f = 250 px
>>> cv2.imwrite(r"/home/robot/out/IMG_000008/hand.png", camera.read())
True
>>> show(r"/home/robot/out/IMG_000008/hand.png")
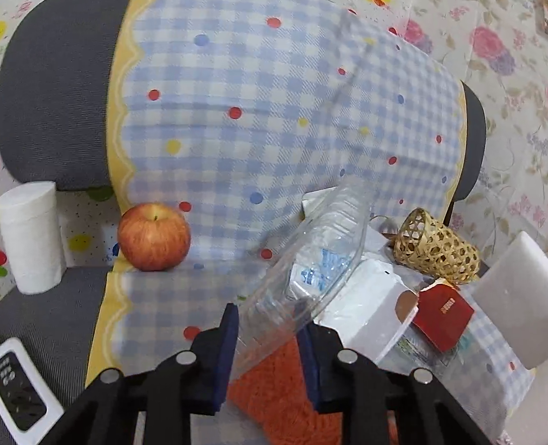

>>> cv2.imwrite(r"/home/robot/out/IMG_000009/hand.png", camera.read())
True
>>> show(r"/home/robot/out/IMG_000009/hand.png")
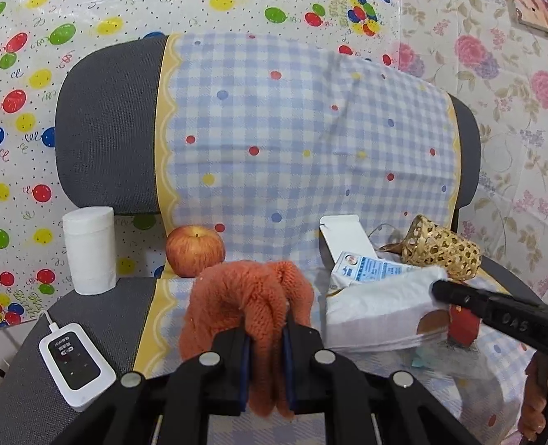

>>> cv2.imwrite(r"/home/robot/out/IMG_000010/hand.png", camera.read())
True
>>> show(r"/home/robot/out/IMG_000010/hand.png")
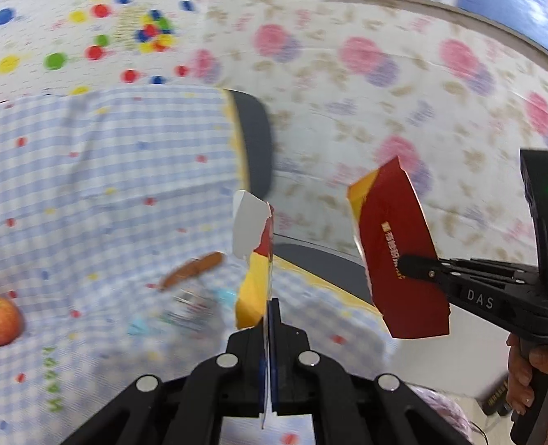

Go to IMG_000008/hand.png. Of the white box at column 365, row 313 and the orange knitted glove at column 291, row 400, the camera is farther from the white box.
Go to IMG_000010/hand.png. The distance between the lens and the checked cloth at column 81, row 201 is 11.9 inches.
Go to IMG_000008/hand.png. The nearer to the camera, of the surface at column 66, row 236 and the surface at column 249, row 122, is the surface at column 249, row 122.
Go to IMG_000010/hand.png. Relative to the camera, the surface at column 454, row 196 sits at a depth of 19.5 inches.
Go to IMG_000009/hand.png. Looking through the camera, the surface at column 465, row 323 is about 9.1 inches away.
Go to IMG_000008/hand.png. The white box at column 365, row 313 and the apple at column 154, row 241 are 8.1 inches apart.
